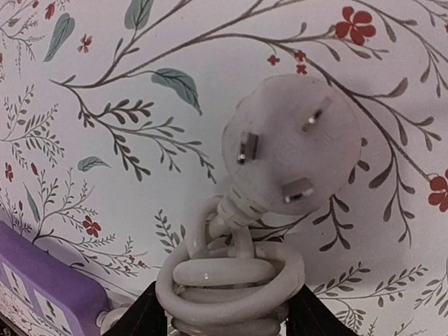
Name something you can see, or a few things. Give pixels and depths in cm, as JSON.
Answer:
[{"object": "white three-pin plug", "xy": [294, 147], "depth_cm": 6.3}, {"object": "coil", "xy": [232, 283], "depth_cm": 7.9}]

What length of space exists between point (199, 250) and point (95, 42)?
0.359 ft

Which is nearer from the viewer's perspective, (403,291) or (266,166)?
(266,166)

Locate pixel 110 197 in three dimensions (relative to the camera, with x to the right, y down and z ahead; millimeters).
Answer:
(-58, 15, 119)

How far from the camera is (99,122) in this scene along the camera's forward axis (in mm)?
110

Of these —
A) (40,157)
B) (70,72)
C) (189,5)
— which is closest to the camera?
(189,5)

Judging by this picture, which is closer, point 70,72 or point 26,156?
point 70,72

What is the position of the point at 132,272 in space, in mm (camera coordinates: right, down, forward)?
(-52, 61, 128)

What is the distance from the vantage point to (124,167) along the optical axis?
112mm

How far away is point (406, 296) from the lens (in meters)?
0.087

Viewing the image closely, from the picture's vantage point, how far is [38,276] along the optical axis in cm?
12.6

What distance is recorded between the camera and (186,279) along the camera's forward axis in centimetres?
8.0

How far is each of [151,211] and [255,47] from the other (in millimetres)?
85

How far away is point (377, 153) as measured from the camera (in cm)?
8.0

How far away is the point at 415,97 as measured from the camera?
0.233ft

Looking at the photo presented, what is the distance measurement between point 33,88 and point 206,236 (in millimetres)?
142

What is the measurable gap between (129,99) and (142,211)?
53 mm

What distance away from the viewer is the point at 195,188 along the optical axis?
103 mm
